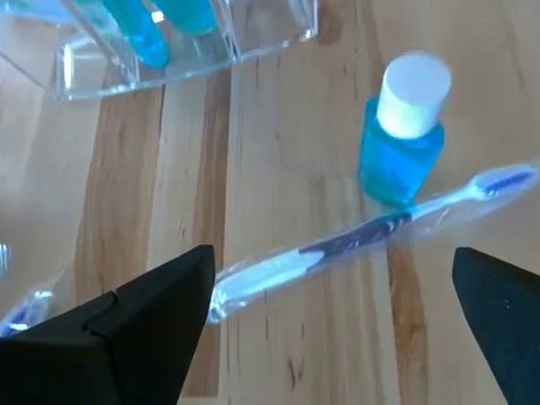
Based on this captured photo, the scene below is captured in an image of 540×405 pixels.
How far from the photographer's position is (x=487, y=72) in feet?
0.71

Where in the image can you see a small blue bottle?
(402, 134)

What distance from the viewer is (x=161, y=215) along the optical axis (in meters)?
0.23

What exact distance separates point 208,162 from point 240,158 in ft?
0.07

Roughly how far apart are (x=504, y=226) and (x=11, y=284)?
292 millimetres

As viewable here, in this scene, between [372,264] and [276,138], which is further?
[276,138]

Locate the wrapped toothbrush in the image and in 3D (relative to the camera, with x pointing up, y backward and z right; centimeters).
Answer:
(371, 232), at (-1.6, -19.3, 5.5)

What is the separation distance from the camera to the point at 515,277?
78 mm

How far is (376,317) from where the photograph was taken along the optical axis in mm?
186

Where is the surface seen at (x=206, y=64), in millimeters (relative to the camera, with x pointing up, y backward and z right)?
(95, -255, -43)

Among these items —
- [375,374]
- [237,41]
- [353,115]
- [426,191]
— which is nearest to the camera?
[375,374]

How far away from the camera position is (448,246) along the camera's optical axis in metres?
0.19

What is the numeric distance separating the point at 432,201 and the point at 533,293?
131 millimetres

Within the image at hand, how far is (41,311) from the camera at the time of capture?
21.9cm

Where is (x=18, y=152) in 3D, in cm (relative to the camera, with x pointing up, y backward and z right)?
(3.4, -26.4, -17.2)

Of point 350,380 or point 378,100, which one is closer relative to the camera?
point 378,100

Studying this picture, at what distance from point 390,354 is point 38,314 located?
19.8cm

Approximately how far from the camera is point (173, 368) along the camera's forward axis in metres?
0.08

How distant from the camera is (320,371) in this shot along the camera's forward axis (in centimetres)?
18.4
